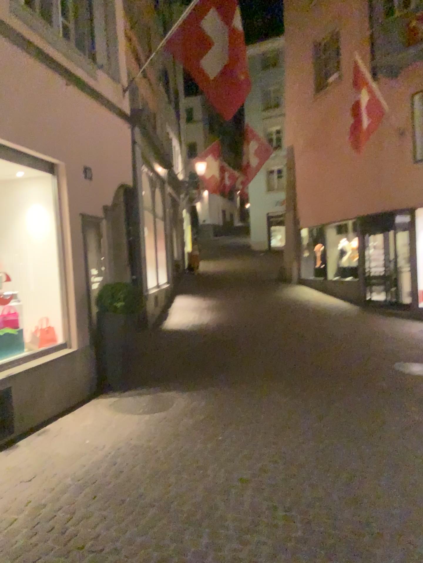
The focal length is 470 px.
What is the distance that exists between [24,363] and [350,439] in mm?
3086

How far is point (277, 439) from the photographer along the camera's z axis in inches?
160

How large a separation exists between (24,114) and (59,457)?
313 cm

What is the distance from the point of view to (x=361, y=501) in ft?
10.3

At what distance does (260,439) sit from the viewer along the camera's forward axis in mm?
4039

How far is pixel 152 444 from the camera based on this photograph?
152 inches

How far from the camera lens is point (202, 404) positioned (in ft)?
15.8

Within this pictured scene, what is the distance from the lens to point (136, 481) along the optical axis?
129 inches

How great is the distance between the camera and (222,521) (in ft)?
9.34

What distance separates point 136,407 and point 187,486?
5.24ft

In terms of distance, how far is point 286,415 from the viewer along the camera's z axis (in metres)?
4.61

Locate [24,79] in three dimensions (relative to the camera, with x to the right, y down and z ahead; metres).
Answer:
(-1.77, -1.87, 4.44)

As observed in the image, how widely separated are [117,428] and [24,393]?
94cm

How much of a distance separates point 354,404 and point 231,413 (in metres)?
1.39

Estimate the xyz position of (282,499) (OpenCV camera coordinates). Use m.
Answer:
(0.48, 1.50, 3.12)

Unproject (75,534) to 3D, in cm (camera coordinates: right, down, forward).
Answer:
(-77, 147, 264)

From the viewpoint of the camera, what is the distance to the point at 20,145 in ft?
14.4
